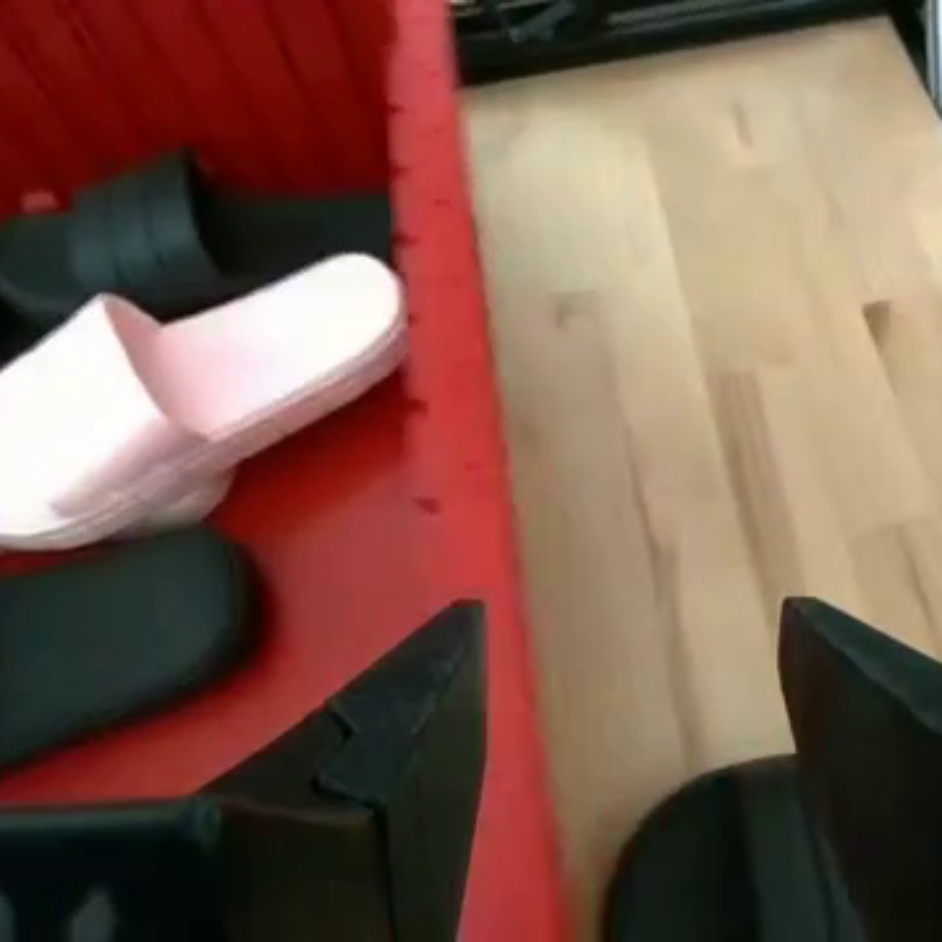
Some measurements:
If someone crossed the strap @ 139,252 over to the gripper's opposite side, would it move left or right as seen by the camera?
right
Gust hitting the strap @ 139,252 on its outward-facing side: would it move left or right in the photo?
right
